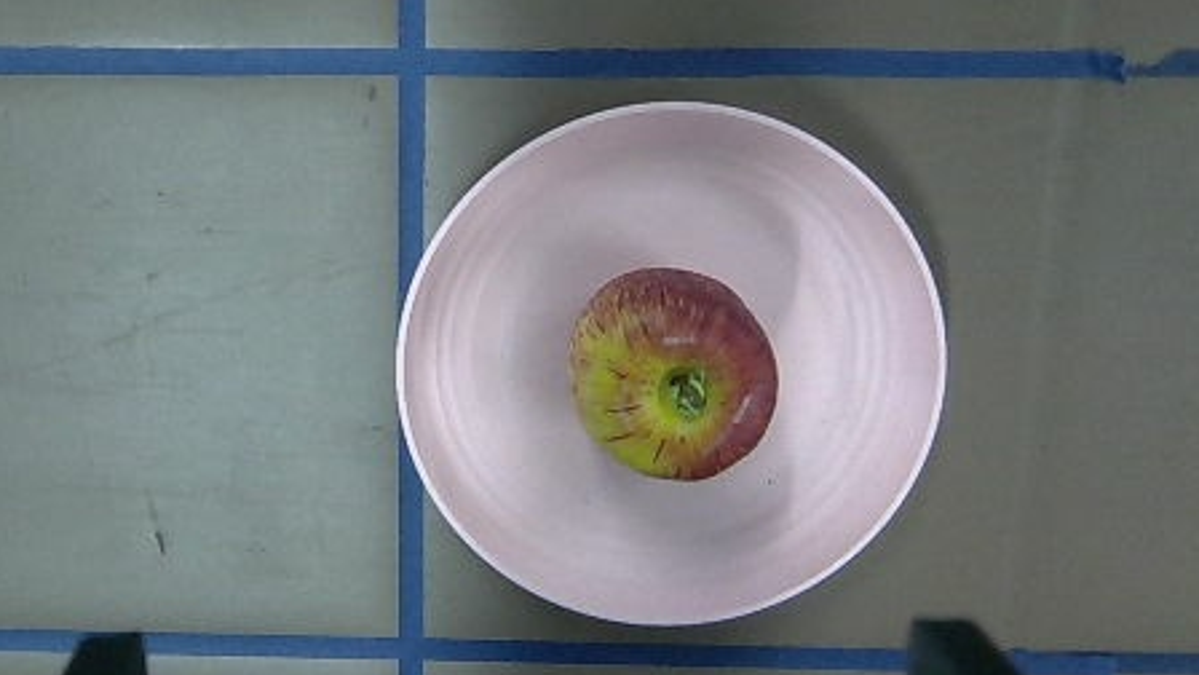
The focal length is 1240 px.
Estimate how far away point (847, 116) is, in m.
0.46
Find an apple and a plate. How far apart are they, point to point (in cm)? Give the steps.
Apple: pixel (675, 379), depth ~ 40.6 cm
Plate: pixel (496, 454), depth ~ 48.3 cm
Gap in the image plane ~ 6.8 cm
Depth gap = 48.3 - 40.6 = 7.7 cm
Straight-line distance = sqrt(gap in the image plane**2 + depth gap**2) = sqrt(6.8**2 + 7.7**2) = 10.3 cm
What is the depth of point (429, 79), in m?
0.46
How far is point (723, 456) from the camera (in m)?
0.41
